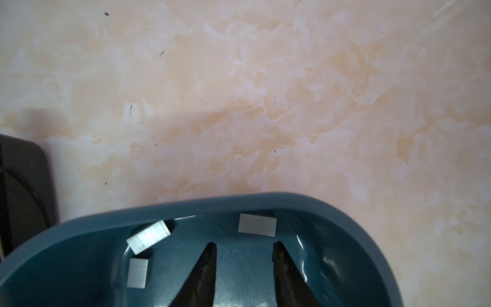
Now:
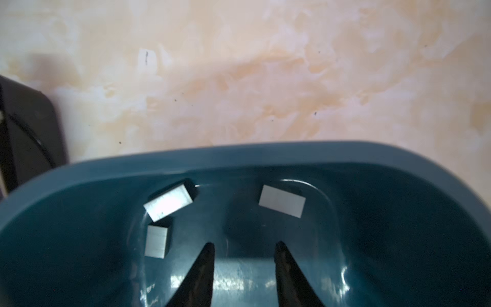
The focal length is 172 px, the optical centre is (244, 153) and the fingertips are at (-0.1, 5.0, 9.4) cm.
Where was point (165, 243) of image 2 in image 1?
[146, 274]
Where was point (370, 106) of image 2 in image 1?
[318, 144]
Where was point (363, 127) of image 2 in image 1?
[314, 161]
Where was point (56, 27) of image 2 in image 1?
[51, 86]
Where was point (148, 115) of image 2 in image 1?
[132, 158]
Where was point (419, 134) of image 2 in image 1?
[359, 165]
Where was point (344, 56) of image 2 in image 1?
[295, 104]
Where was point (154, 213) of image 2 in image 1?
[136, 247]
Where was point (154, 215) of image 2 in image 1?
[136, 249]
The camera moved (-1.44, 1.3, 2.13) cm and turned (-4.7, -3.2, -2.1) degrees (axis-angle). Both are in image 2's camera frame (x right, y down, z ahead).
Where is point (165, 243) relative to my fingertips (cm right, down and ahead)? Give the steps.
In image 1: (146, 274)
Lens distortion: small
With the camera's turn undone = (146, 274) rotated by (4.7, 3.2, 2.1) degrees = (159, 248)
Shift in x = 159 − 165 = -6 px, too small to triangulate
Estimated depth ≈ 10.5 cm
Right of the camera ≈ -4.8 cm
Down from the camera ≈ 5.1 cm
From the fingertips = (right, down, depth) − fingertips = (-4.8, 5.1, 10.5) − (-0.1, 5.0, 9.4) = (-4.7, 0.1, 1.1) cm
Would the fingertips close on that exact spot? maybe
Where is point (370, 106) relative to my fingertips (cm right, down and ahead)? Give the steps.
In image 1: (318, 144)
Lens distortion: small
With the camera's turn undone = (318, 144) rotated by (4.7, 3.2, 2.1) degrees = (331, 132)
Shift in x = 331 − 370 = -39 px
Pixels from centre = 331 − 244 = 87 px
Depth = (focal length × move right − pixels from centre × move ahead) ÷ shift = (172 × (-1.44) − 87 × 2.13) ÷ (-39) = (-247.68 − 185.31) ÷ (-39) = -432.99 ÷ (-39) = 11.1 cm
Right of the camera = (x − centre x) × depth ÷ focal length = (370 − 244) × 11.1 ÷ 172 = 8.1 cm
Down from the camera = (y − centre y) × depth ÷ focal length = (106 − 153) × 11.1 ÷ 172 = -3.0 cm
From the fingertips = (right, down, depth) − fingertips = (8.1, -3.0, 11.1) − (-0.1, 5.0, 9.4) = (8.2, -8.0, 1.7) cm
Would the fingertips close on that exact spot? no
